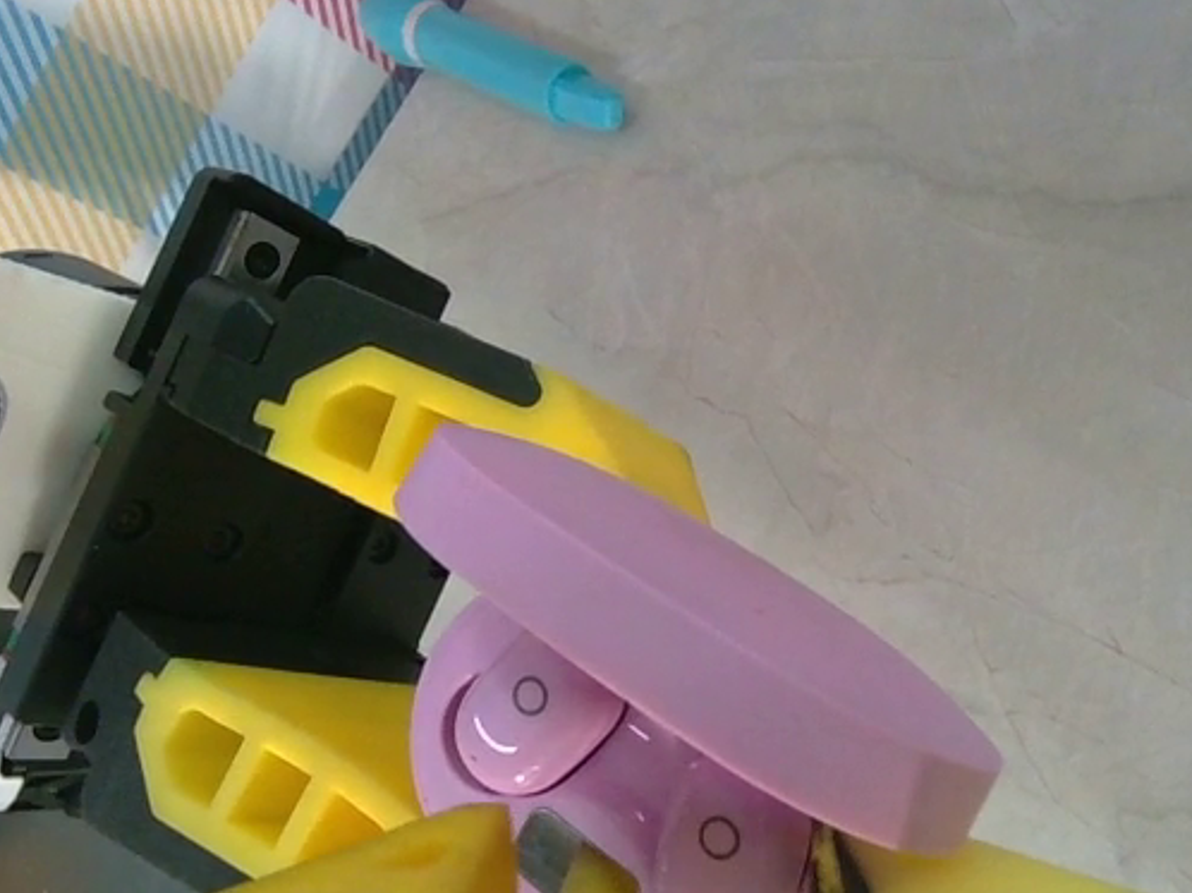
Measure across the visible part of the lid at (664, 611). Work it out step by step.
Real size ≈ 5.3 cm
Endpoints: (422, 454), (976, 814)
Size in the image = sqrt((976 - 422)^2 + (814 - 454)^2) = 661 px
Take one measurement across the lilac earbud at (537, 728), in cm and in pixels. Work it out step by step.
Real size ≈ 1.5 cm
Endpoints: (481, 672), (576, 766)
Size in the image = sqrt((576 - 481)^2 + (766 - 672)^2) = 134 px
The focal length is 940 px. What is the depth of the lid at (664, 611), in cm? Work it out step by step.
Distance = focal length * real size / size in the image = 940 * 5.3 / 661 = 7.5 cm
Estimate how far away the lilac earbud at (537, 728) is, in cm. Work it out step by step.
Distance = focal length * real size / size in the image = 940 * 1.5 / 134 = 10.5 cm
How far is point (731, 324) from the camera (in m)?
0.408
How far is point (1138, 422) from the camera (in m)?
0.303
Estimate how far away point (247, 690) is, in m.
0.124
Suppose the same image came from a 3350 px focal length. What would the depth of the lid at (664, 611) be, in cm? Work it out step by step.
Distance = focal length * real size / size in the image = 3350 * 5.3 / 661 = 26.9 cm
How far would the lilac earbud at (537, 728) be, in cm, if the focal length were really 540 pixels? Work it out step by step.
Distance = focal length * real size / size in the image = 540 * 1.5 / 134 = 6.0 cm
